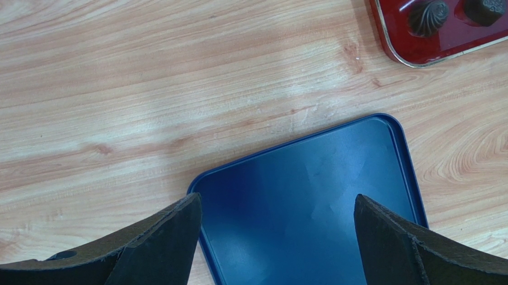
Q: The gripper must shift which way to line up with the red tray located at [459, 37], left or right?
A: right
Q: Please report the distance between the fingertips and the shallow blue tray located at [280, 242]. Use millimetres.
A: 111
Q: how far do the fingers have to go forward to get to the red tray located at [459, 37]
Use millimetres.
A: 171
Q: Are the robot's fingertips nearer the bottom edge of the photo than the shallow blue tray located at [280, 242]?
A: no
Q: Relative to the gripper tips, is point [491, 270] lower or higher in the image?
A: lower
